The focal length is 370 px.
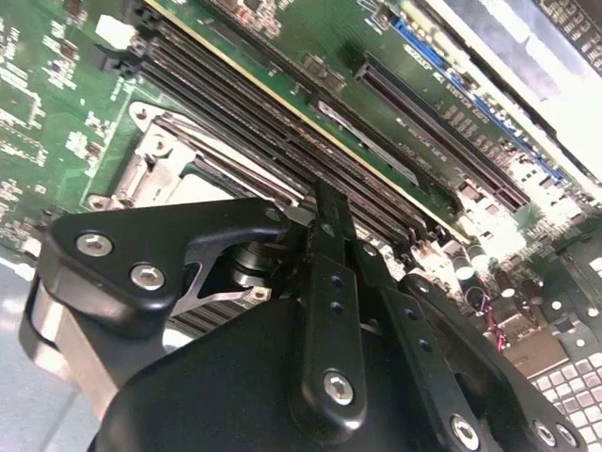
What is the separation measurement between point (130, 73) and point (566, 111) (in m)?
0.13

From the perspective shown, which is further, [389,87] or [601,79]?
[389,87]

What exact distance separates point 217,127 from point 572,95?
0.397 feet

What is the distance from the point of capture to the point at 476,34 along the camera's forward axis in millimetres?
66

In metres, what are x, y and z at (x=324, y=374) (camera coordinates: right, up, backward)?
(0.004, -0.026, -0.064)

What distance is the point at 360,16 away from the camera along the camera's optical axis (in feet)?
0.42

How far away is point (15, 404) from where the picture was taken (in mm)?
166

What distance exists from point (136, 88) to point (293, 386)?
0.443 feet

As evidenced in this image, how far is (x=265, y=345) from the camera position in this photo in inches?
2.87

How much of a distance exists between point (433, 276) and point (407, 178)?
0.07 m

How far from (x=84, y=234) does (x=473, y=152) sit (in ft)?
0.45

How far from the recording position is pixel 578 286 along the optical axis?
172 mm

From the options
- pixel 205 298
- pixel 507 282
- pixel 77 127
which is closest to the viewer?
pixel 205 298

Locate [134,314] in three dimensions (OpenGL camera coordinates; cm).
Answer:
(-2.9, -1.6, -6.6)

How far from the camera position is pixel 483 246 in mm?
180

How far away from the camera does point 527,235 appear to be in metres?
0.17

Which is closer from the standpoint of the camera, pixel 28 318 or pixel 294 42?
pixel 28 318

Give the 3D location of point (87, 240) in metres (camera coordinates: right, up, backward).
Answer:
(-0.041, -0.003, -0.071)

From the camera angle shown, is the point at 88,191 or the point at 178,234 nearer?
the point at 178,234

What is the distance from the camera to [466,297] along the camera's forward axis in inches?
7.53

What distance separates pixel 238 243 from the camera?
101mm

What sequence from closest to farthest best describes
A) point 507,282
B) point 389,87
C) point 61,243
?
point 61,243, point 389,87, point 507,282
